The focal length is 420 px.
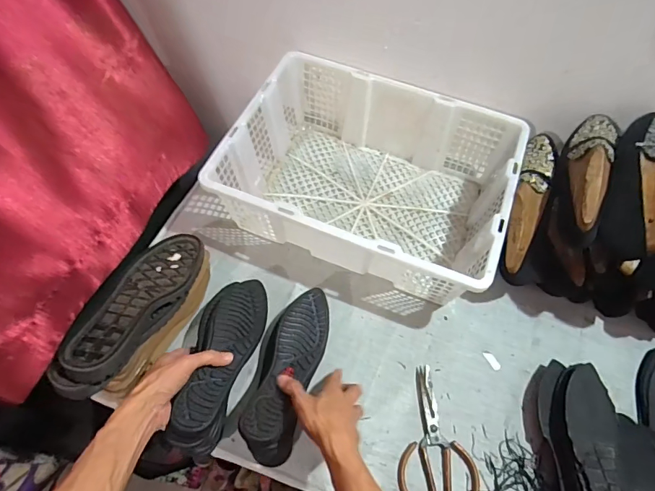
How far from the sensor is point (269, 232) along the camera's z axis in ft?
2.541

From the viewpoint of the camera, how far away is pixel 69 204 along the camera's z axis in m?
0.758

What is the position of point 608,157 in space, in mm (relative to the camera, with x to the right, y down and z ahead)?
(415, -131, 608)

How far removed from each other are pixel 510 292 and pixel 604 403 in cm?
21.7

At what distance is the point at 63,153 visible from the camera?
0.741 meters

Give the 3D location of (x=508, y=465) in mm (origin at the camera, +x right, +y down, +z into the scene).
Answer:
(267, 323, 609)

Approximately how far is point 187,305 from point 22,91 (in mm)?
418

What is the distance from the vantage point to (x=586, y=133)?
65.0 cm

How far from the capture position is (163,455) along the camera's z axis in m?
1.184

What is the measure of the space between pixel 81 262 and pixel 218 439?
0.441m

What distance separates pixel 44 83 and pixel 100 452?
23.01 inches

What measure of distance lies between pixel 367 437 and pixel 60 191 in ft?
2.149

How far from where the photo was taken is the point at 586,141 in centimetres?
63.1

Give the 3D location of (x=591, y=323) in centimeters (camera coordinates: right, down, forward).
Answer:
(45.9, 13.6, 71.5)

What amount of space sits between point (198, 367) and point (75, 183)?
0.440 meters

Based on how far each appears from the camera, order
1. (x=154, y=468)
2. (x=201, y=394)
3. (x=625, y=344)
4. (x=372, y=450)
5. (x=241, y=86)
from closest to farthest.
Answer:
(x=201, y=394) → (x=372, y=450) → (x=625, y=344) → (x=241, y=86) → (x=154, y=468)

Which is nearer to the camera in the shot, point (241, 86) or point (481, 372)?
point (481, 372)

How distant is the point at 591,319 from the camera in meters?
0.720

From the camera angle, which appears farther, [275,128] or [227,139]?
[275,128]

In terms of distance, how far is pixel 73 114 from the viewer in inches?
29.27

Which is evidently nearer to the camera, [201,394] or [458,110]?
[201,394]

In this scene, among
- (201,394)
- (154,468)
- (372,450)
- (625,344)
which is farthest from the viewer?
(154,468)

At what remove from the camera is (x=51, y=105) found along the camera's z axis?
2.331 feet
